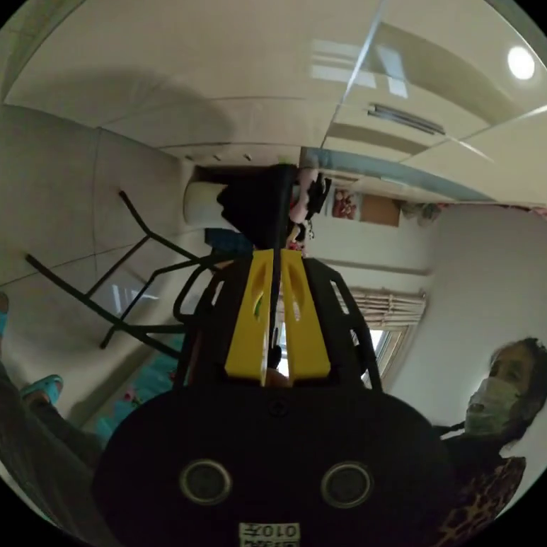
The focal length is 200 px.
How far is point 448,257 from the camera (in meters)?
2.551

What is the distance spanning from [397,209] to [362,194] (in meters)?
0.679

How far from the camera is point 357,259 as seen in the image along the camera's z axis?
10.495 feet

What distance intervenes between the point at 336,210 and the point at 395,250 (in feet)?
4.159

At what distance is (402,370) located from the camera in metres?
3.278

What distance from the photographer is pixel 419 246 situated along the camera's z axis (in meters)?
3.013

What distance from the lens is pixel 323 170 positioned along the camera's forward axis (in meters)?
1.687

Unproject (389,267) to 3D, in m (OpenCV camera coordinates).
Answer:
(2.041, -0.080, 3.167)

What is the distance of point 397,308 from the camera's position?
3049 millimetres

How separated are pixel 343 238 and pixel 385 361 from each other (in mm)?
2775

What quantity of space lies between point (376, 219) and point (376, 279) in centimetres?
101.5

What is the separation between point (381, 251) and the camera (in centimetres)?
312.6

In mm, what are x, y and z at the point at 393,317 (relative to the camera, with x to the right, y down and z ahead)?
(2085, 798, 3100)

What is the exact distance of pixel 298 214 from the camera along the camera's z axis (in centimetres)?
179.9

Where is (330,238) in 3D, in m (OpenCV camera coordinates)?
(0.949, -0.572, 3.171)

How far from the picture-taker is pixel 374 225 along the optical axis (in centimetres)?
303.8
